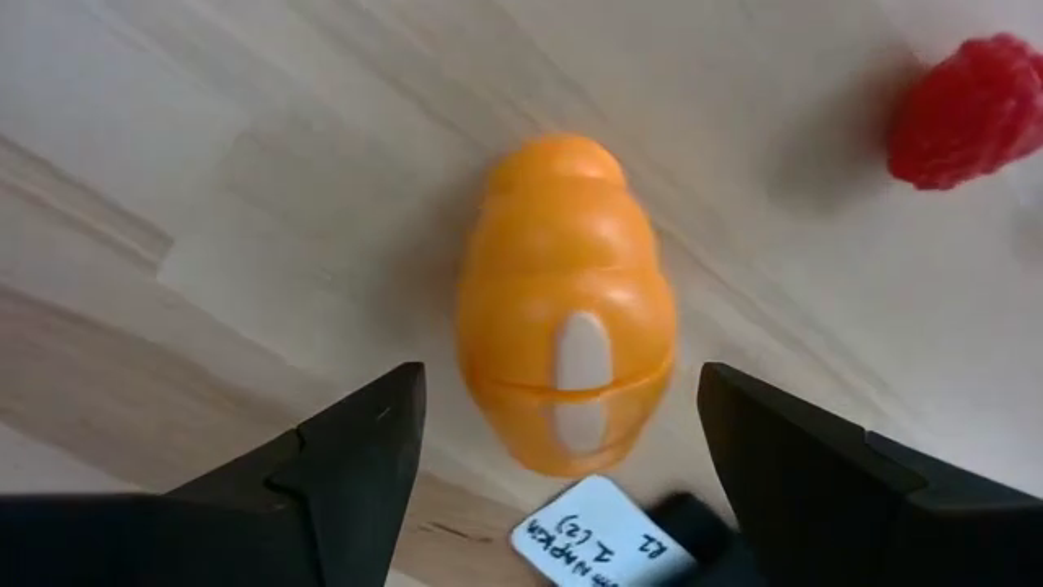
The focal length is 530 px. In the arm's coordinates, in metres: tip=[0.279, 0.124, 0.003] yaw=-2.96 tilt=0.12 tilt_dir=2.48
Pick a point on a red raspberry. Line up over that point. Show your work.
Red raspberry: at (968, 121)
Where the gripper would land: (573, 390)
Gap right in the image ≈ 0.070 m
Gap up in the image ≈ 0.052 m
Image right, in the arm's axes = (cos(yaw), sin(yaw)) = (cos(-2.96), sin(-2.96)) = (-0.984, -0.181)
Image up, in the arm's axes = (-sin(yaw), cos(yaw)) = (0.181, -0.984)
Move = gap right × image right + gap up × image up = 0.070 × (-0.984, -0.181) + 0.052 × (0.181, -0.984) = (-0.059, -0.064) m
Goal = tip + move = (0.279, 0.124) + (-0.059, -0.064) = (0.220, 0.060) m
Distance to move = √((-0.059)² + (-0.064)²) = 0.087 m
Lined up already (within 0.02 m)? 0.087 ≥ 0.02, so no
